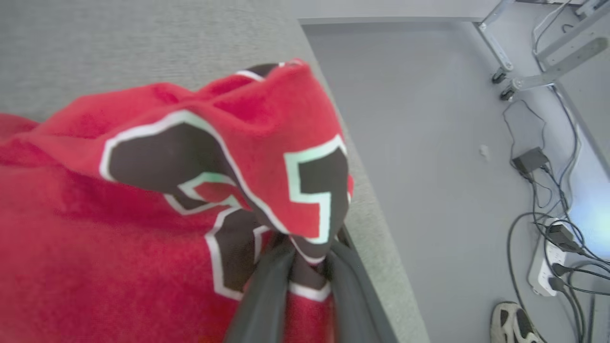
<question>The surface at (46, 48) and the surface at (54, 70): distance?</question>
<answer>1.0 in.</answer>
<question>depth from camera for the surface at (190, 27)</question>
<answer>8.5 in.</answer>
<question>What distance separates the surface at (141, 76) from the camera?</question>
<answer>7.0 in.</answer>
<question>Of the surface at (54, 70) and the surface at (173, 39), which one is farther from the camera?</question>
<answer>The surface at (173, 39).</answer>
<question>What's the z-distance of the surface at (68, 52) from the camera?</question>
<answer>6.8 in.</answer>
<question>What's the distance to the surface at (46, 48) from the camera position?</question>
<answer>6.6 in.</answer>
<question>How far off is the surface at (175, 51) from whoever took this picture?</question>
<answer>7.8 in.</answer>
